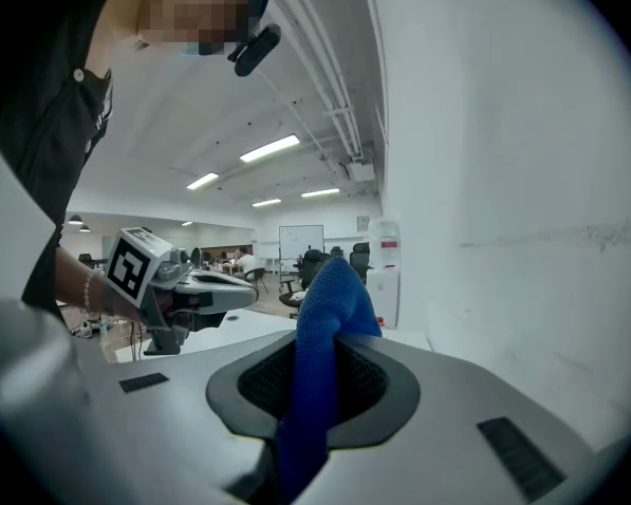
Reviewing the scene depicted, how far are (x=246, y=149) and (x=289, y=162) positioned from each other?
113.3cm

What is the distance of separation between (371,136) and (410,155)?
3096mm

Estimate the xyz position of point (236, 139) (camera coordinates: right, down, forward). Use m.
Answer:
(-1.817, -2.537, 2.967)

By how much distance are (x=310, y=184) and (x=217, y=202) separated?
11.336 feet

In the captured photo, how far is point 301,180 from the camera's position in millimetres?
4953

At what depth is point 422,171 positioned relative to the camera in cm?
50.3

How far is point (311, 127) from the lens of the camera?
2715 mm

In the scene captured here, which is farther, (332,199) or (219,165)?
(332,199)

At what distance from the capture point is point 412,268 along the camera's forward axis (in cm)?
79.5

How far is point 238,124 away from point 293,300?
3447 millimetres

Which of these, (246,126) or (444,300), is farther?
(246,126)

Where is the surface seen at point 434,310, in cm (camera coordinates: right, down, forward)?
(37.5, 18.5, 41.8)

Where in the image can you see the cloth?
[325, 338]

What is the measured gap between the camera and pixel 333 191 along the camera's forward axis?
4.686m

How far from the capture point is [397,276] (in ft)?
4.129

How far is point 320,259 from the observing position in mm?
2179

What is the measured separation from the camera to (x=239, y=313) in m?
0.731

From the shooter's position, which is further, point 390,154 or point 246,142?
point 246,142
